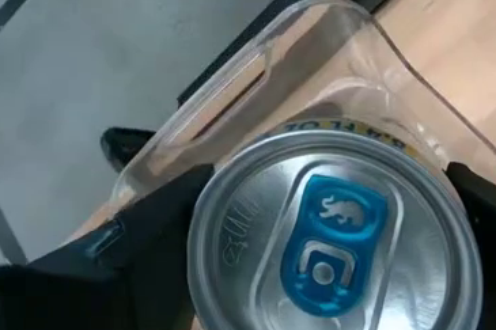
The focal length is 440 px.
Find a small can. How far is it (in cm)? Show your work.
Pixel: (333, 268)
Edges: (190, 234), (472, 234)
Size in pixels = 472 - 190 = 282 px
Real size ≈ 5.1 cm
Distance from the camera = focal length * real size / size in pixels = 440 * 5.1 / 282 = 8.0 cm
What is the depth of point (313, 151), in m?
0.08
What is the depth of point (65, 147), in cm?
137.7
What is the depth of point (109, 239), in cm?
6.8
